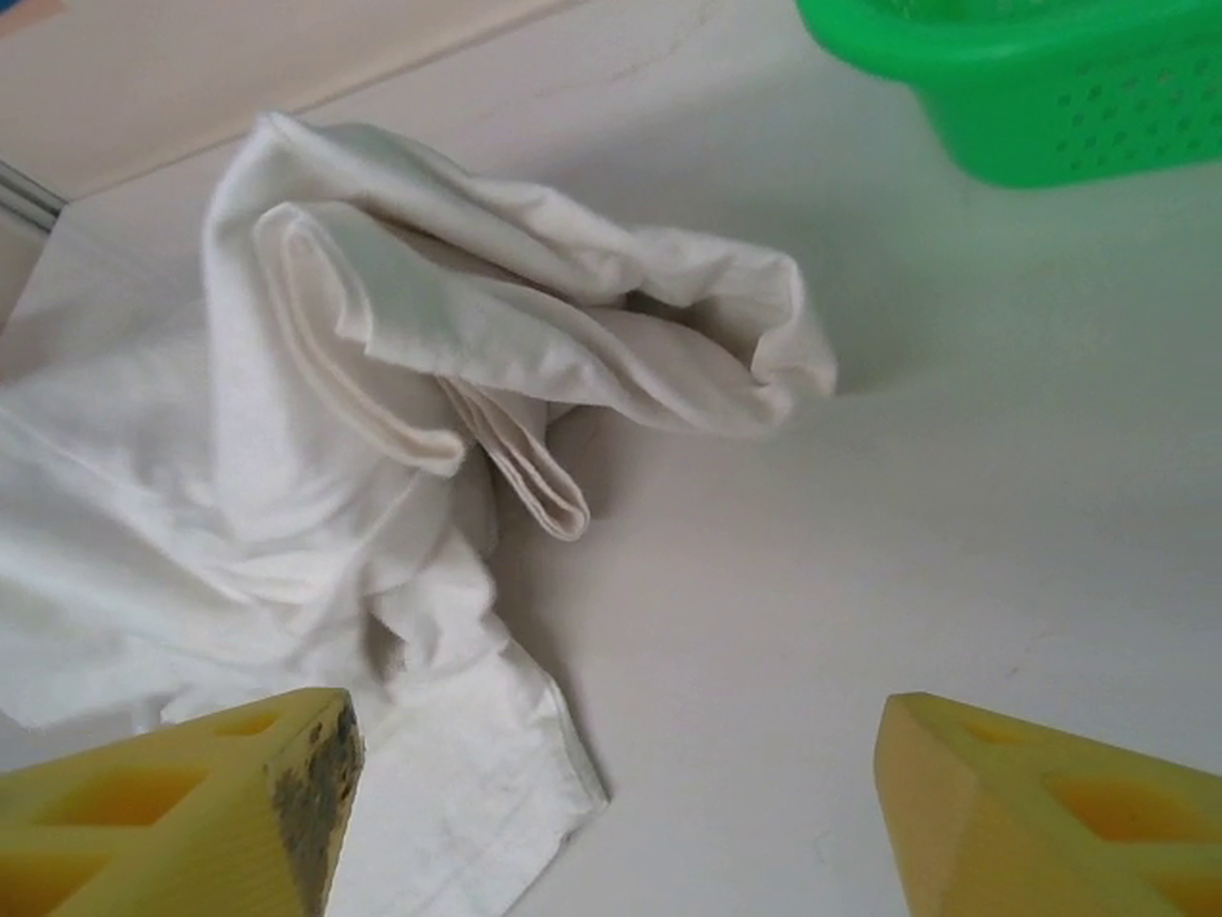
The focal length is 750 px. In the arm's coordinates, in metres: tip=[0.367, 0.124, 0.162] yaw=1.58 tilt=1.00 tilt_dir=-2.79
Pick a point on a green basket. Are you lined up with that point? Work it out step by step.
Green basket: pixel (1032, 86)
Spot straight below the gripper: (851, 779)
Error right in the image ≈ 0.082 m
Error up in the image ≈ 0.167 m
Image right, in the arm's axes = (cos(yaw), sin(yaw)) = (cos(1.58), sin(1.58)) = (-0.009, 1.000)
Image up, in the arm's axes = (-sin(yaw), cos(yaw)) = (-1.000, -0.009)
Move = error right * image right + error up * image up = 0.082 * (-0.009, 1.000) + 0.167 * (-1.000, -0.009) = (-0.168, 0.080) m
Target = tip + move = (0.367, 0.124) + (-0.168, 0.080) = (0.199, 0.204) m
Distance to move = sqrt((-0.168)^2 + 0.080^2) = 0.186 m
Lined up (within 0.02 m)? 0.186 >= 0.02, so no
